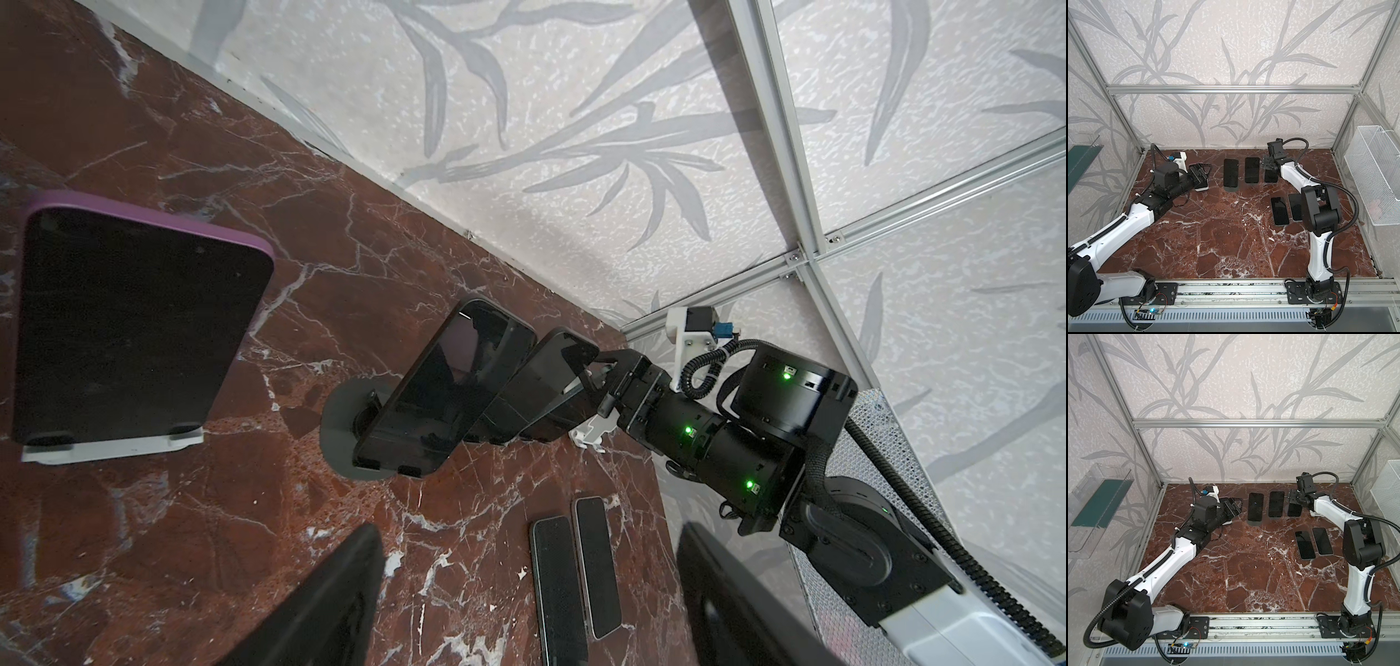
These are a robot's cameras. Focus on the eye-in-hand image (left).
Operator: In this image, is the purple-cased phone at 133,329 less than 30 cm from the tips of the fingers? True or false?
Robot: True.
